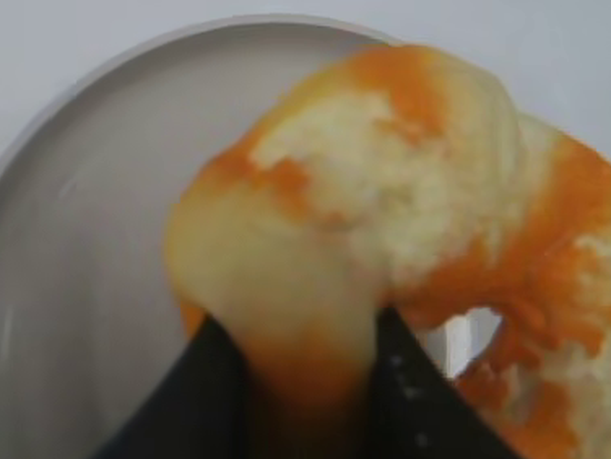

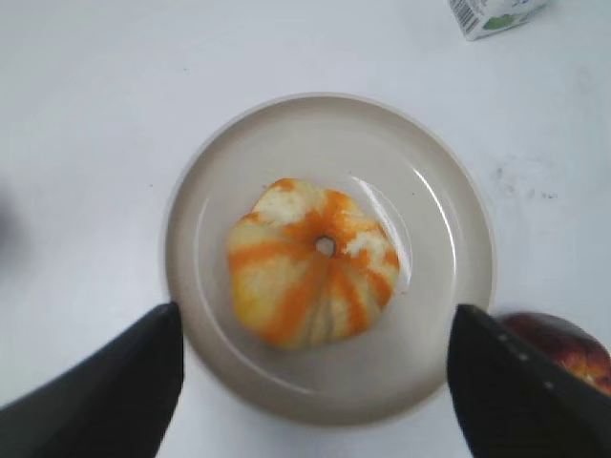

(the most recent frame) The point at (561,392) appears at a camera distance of seventy-eight millimetres.
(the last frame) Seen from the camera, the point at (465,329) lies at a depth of one hundred eight millimetres.
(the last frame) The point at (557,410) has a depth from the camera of seventy-four millimetres.
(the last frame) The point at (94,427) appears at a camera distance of seventy-five millimetres.
